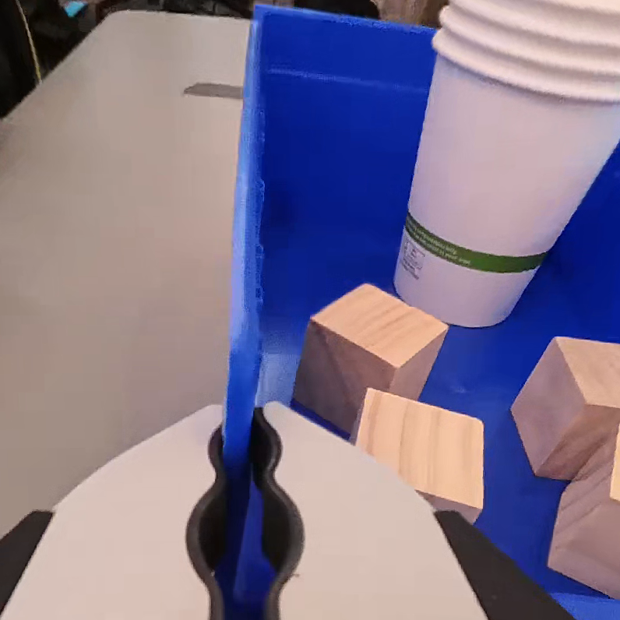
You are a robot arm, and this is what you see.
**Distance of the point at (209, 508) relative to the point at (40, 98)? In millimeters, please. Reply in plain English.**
The point at (40, 98) and the point at (209, 508) are 531 millimeters apart.

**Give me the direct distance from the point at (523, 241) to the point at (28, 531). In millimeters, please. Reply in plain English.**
Going straight from the point at (523, 241) to the point at (28, 531) covers 256 millimeters.

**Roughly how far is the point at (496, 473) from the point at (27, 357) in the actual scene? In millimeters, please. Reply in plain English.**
A string stretched from the point at (496, 473) to the point at (27, 357) would measure 228 millimeters.

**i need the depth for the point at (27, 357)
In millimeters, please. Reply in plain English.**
The point at (27, 357) is at a depth of 307 millimeters.

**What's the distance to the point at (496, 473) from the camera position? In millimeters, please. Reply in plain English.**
Along the camera's viewing axis, the point at (496, 473) is 242 millimeters out.

